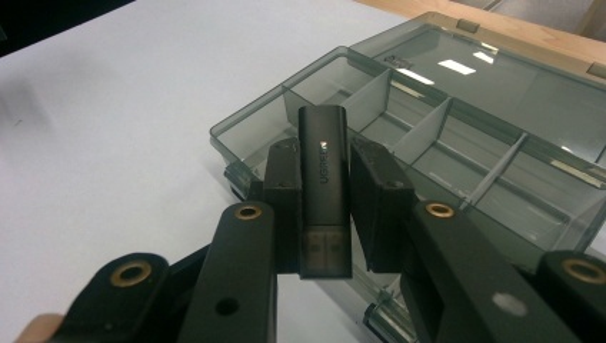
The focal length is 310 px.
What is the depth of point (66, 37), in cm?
39.3
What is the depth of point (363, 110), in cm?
23.0
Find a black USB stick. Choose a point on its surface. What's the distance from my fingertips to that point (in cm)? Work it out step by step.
Where the fingertips would meet: pixel (327, 189), depth ≈ 11.2 cm
Black USB stick: pixel (322, 122), depth ≈ 10.6 cm
Forward = object depth - fingertip depth = 10.6 - 11.2 = -0.6 cm
Right of the fingertips ≈ -0.2 cm
Down from the fingertips ≈ -2.3 cm
Straight-line distance = √(forward² + right² + down²) = √((-0.6)² + (-0.2)² + (-2.3)²) = 2.4 cm
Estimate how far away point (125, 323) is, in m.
0.048
